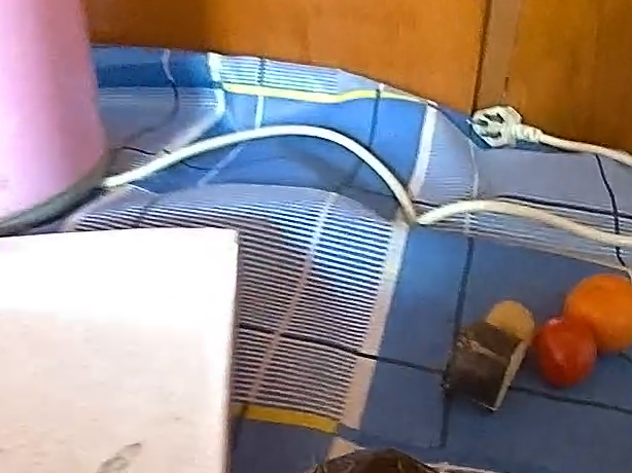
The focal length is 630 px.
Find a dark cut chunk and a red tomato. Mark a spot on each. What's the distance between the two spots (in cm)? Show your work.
Dark cut chunk: pixel (484, 363), depth ≈ 24.6 cm
Red tomato: pixel (566, 351), depth ≈ 26.9 cm
Gap across the image ≈ 4.0 cm
Depth gap = 26.9 - 24.6 = 2.3 cm
Total distance = sqrt(gap across the image^2 + depth gap^2) = sqrt(4.0^2 + 2.3^2) = 4.6 cm
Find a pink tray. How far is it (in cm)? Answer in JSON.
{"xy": [5, 440], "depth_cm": 21.2}
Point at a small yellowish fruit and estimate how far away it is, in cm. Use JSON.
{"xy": [512, 317], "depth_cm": 27.7}
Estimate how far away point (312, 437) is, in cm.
23.5
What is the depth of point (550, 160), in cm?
41.7
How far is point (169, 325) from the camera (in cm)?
26.6
